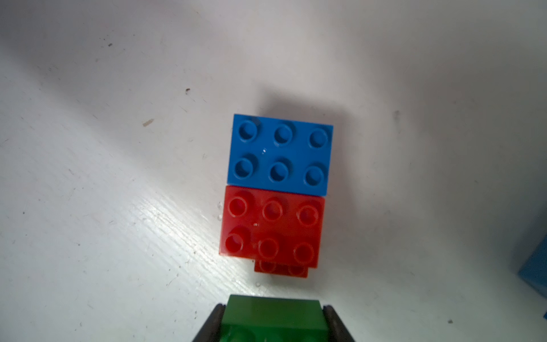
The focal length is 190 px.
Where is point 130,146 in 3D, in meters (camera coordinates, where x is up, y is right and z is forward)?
(0.014, -0.089, 0.118)

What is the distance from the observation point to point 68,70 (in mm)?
111

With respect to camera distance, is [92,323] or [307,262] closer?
[307,262]

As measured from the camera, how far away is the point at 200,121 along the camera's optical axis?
0.12 m

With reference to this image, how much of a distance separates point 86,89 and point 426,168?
0.689 feet

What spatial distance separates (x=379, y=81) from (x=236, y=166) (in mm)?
94

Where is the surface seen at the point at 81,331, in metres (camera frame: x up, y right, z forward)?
(-0.109, -0.140, 0.139)

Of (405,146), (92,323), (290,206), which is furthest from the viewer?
(92,323)

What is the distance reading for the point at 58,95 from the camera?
0.372 ft

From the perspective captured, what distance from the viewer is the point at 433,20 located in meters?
0.11

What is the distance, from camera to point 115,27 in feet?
0.35

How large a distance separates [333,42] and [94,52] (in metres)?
0.14

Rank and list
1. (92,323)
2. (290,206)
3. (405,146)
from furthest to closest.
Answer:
(92,323) → (405,146) → (290,206)

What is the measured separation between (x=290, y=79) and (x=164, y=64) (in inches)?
2.88

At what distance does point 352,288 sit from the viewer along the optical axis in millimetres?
133

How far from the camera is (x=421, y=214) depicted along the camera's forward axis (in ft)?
0.41

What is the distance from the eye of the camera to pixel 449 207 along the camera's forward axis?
12.3 centimetres

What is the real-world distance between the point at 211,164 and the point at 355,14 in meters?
0.11

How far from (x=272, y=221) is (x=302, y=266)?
31 millimetres

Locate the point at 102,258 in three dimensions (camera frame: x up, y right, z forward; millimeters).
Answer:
(-56, -117, 130)

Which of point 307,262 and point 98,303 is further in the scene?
point 98,303

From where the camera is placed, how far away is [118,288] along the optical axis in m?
0.13

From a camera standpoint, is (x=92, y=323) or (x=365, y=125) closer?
(x=365, y=125)
